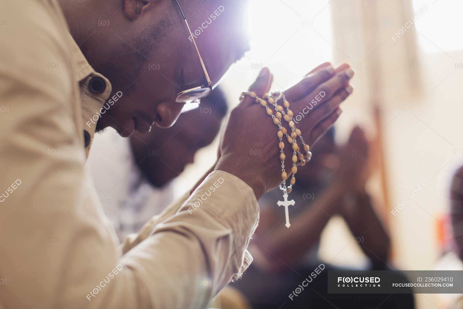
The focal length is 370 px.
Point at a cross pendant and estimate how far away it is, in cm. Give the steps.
Pixel: (286, 208)
Opposite edges: (285, 194), (288, 227)
Apparent size = √((288 - 285)² + (227 - 194)²) = 33 px
True size ≈ 4.1 cm
Distance = focal length × true size / apparent size = 370 × 4.1 / 33 = 46.0 cm
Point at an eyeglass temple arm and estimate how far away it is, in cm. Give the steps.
Pixel: (199, 55)
Opposite edges: (185, 18), (210, 85)
Apparent size = √((210 - 185)² + (85 - 18)²) = 72 px
True size ≈ 8.5 cm
Distance = focal length × true size / apparent size = 370 × 8.5 / 72 = 43.7 cm
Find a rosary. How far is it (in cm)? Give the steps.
Pixel: (281, 144)
Opposite edges: (273, 92), (290, 225)
Apparent size = √((290 - 273)² + (225 - 92)²) = 134 px
True size ≈ 14.8 cm
Distance = focal length × true size / apparent size = 370 × 14.8 / 134 = 40.9 cm
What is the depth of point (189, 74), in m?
0.432
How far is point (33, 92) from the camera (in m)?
0.254
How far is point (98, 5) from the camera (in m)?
0.378
